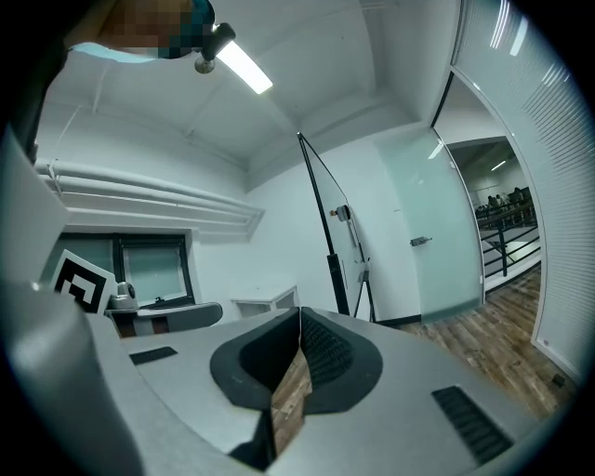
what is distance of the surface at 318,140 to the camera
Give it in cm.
Depth: 199.3 centimeters.
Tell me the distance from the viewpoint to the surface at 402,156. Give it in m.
Estimated at 1.354 meters.
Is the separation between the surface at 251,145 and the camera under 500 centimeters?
yes
